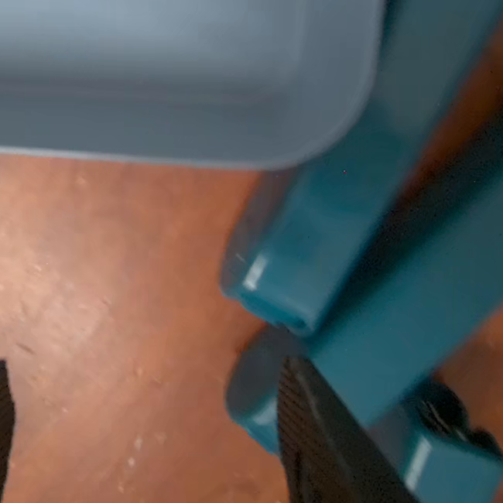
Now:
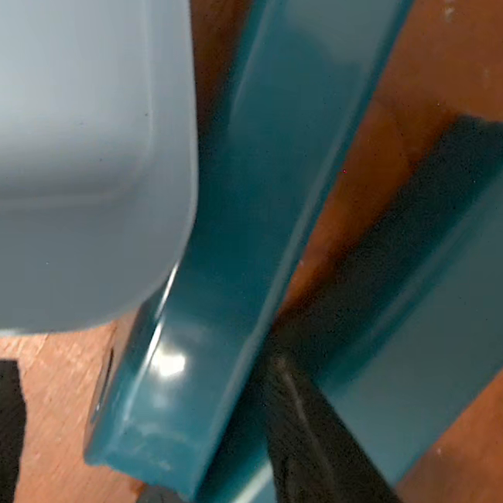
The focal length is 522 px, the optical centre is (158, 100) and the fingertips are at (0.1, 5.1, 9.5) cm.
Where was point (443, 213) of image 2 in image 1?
out of view
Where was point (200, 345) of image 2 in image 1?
[323, 223]
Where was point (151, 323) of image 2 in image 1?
[283, 201]
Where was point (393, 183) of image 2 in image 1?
[481, 117]
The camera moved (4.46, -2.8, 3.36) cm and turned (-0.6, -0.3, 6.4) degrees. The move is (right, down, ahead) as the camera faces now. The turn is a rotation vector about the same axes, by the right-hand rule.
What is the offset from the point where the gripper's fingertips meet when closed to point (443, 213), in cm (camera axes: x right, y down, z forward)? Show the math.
In image 1: out of view, so can't triangulate
Depth by eye ≈ 10.8 cm
Right of the camera = (x − centre x) × depth ÷ focal length = (443 − 158) × 10.8 ÷ 522 = 5.9 cm
Down from the camera = (y − centre y) × depth ÷ focal length = (213 − 100) × 10.8 ÷ 522 = 2.3 cm
Offset = (right, down, depth) − fingertips = (5.9, 2.3, 10.8) − (0.1, 5.1, 9.5) = (5.8, -2.8, 1.3) cm
Is that point where the fingertips would close? no
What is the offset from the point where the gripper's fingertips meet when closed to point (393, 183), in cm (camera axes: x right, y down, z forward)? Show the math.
In image 1: (481, 117)
Lens distortion: small
Without the rotation = (481, 117) rotated by (0.6, 0.3, -6.4) degrees = (484, 75)
Shift in y = 75 − 183 = -108 px
Pixels from centre = 75 − 100 = -25 px
Depth = (focal length × move down − pixels from centre × move ahead) ÷ shift = (522 × (-2.8) − (-25) × 3.36) ÷ (-108) = (-1461.6 − (-84)) ÷ (-108) = -1377.6 ÷ (-108) = 12.8 cm
Right of the camera = (x − centre x) × depth ÷ focal length = (393 − 158) × 12.8 ÷ 522 = 5.8 cm
Down from the camera = (y − centre y) × depth ÷ focal length = (183 − 100) × 12.8 ÷ 522 = 2.0 cm
Offset = (right, down, depth) − fingertips = (5.8, 2.0, 12.8) − (0.1, 5.1, 9.5) = (5.7, -3.1, 3.3) cm
Is that point where the fingertips would close? no
